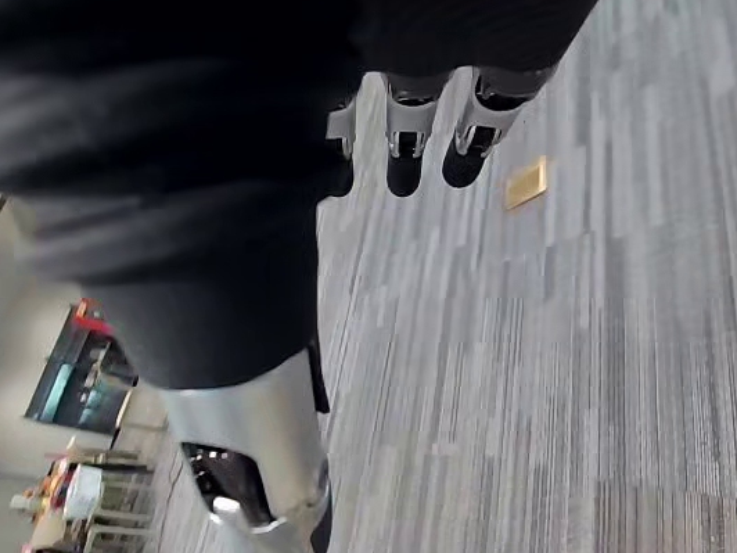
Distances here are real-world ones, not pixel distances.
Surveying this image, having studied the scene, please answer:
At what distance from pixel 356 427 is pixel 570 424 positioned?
0.709m

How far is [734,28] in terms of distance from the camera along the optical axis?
2.421 ft

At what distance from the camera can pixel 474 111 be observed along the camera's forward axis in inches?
5.81

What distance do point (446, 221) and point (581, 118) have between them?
16.74 inches

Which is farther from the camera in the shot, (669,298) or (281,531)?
(669,298)

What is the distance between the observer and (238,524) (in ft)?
0.206

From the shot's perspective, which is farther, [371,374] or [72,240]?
[371,374]

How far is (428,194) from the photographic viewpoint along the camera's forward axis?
4.683 feet

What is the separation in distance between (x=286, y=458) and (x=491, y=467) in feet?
2.860

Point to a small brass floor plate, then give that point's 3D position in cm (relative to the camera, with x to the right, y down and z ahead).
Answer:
(525,180), at (37.2, -22.7, 104.1)

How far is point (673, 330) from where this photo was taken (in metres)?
0.652

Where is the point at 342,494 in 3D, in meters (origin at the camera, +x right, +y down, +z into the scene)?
(-0.077, 0.652, 1.227)

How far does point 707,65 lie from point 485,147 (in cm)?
84.7

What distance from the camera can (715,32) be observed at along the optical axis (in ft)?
2.512

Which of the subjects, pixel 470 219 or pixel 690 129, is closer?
pixel 690 129

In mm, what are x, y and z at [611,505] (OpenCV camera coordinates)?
(356, 336, 630)

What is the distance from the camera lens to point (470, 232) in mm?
1157

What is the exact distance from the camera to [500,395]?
86.8 centimetres
